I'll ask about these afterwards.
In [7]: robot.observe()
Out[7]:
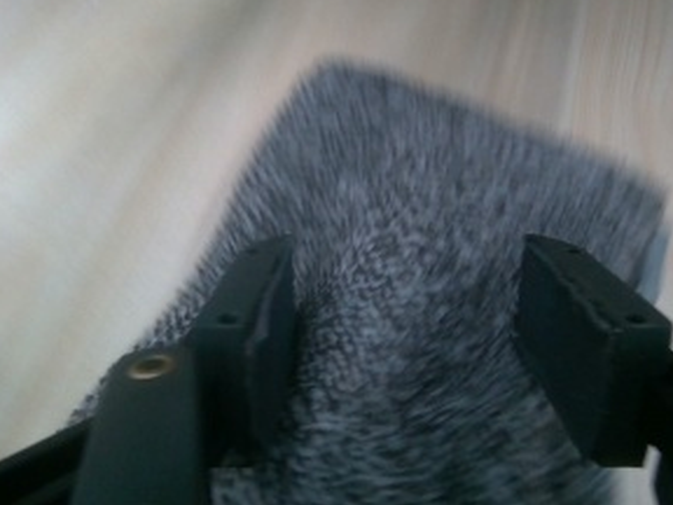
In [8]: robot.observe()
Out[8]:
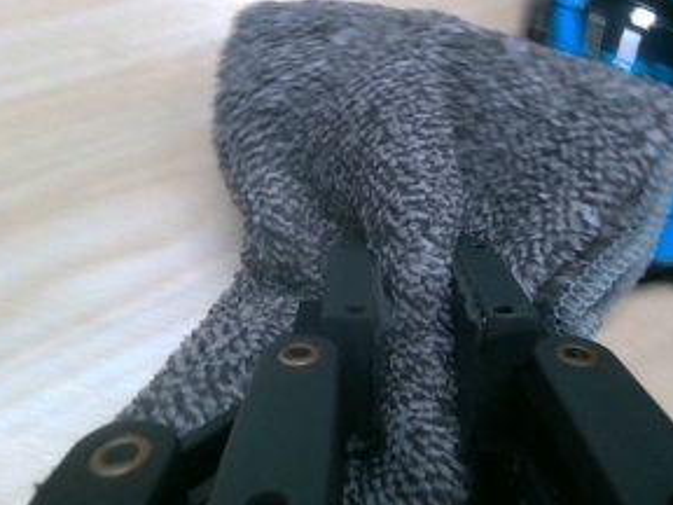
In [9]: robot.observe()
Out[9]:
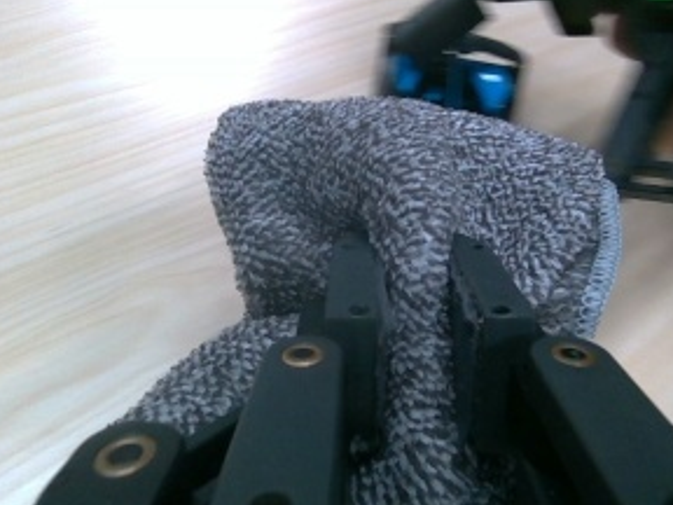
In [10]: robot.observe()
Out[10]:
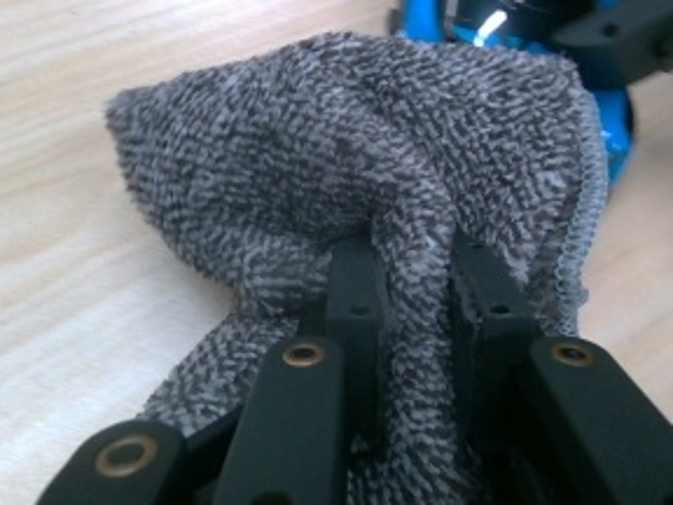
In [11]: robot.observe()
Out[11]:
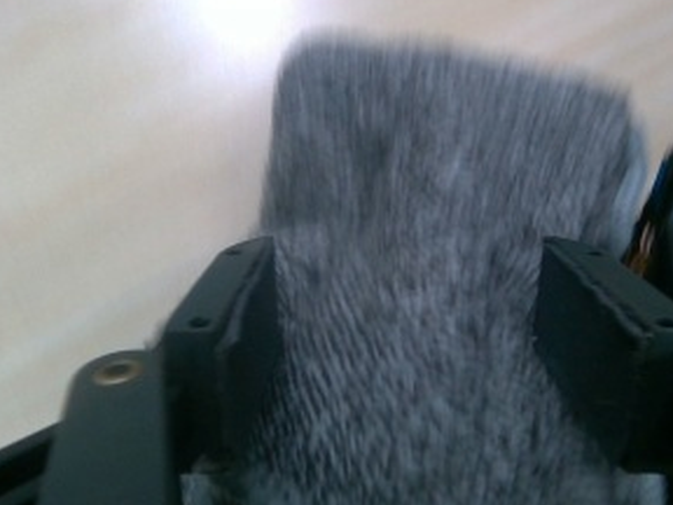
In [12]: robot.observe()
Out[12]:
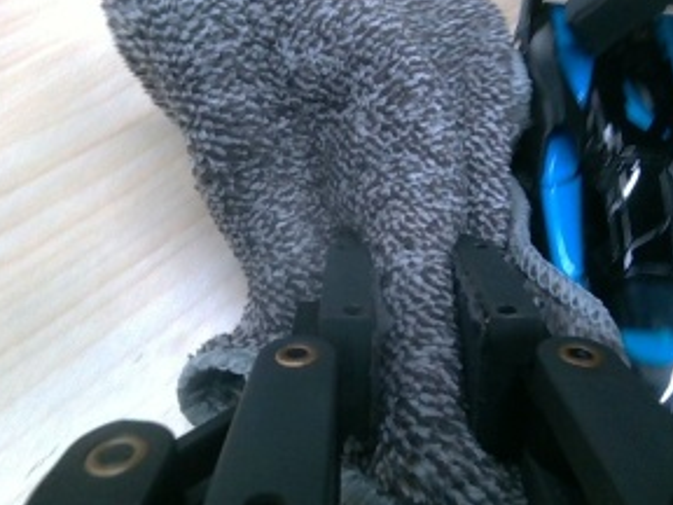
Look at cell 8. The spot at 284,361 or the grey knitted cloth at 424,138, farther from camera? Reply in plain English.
That would be the grey knitted cloth at 424,138.

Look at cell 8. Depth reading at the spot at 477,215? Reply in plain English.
I'd say 9.4 cm.

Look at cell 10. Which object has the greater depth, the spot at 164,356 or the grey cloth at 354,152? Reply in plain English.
The spot at 164,356 is farther.

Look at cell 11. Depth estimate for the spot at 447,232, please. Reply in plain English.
It's about 10.1 cm away.

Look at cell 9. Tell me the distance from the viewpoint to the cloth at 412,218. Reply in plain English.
The camera is 8.7 cm from the cloth at 412,218.

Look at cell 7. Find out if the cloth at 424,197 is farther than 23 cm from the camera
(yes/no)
no

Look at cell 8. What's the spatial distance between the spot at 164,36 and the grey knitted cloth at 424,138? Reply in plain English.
It comes to 9.2 cm.

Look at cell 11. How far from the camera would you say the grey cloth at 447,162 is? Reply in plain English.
I'd say 10.7 cm.

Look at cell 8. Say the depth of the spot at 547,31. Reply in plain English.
12.8 cm or so.

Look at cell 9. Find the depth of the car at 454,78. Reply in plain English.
Estimated at 22.2 cm.

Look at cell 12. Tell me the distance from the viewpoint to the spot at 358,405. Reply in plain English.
7.3 cm or so.

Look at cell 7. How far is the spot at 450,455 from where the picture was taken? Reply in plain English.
Its depth is about 9.3 cm.

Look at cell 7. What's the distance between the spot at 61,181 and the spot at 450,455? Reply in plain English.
I'd say 12.5 cm.

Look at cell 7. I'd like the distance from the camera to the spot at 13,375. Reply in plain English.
Around 12.2 cm.

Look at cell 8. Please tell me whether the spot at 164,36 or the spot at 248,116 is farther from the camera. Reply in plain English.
The spot at 164,36 is farther.

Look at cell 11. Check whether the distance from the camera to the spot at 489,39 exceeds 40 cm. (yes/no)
no

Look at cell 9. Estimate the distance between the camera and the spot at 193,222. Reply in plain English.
I'd estimate 20.5 cm.

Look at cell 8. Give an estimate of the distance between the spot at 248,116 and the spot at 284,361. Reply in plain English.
The distance is about 4.9 cm.

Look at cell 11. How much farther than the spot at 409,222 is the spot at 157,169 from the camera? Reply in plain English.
Close to 6.1 cm.

